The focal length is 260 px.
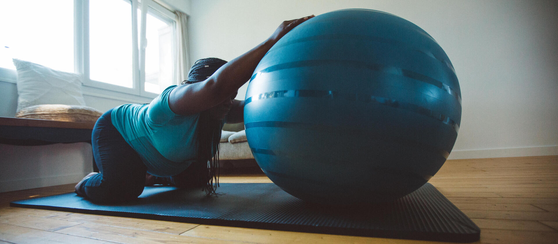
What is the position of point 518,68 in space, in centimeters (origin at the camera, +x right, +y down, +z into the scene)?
(290, -65, 311)

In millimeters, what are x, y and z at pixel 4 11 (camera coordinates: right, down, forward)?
(-2582, -1039, 2406)

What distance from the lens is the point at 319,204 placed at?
0.99m

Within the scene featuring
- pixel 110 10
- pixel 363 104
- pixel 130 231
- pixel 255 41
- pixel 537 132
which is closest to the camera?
pixel 363 104

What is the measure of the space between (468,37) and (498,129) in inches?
48.1

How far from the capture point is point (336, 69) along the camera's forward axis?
0.69 metres

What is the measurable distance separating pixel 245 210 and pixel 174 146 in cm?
46

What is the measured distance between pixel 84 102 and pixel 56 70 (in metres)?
0.45

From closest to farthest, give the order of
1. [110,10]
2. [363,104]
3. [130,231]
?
[363,104] → [130,231] → [110,10]

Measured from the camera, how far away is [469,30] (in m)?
3.29

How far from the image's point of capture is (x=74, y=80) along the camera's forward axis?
278 cm

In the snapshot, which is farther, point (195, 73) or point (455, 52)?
point (455, 52)

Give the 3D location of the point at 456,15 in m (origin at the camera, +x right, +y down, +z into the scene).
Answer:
(2.31, -1.39, 3.34)

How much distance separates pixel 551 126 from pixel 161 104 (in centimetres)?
409

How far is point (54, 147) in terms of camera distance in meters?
2.46

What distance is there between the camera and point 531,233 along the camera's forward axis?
25.9 inches

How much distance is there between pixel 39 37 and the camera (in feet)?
8.86

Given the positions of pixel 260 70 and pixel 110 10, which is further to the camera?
pixel 110 10

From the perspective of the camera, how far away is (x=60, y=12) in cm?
293

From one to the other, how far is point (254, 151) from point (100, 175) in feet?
3.17

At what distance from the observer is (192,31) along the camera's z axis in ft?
16.7

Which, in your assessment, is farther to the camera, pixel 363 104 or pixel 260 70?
pixel 260 70

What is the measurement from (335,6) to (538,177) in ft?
10.8
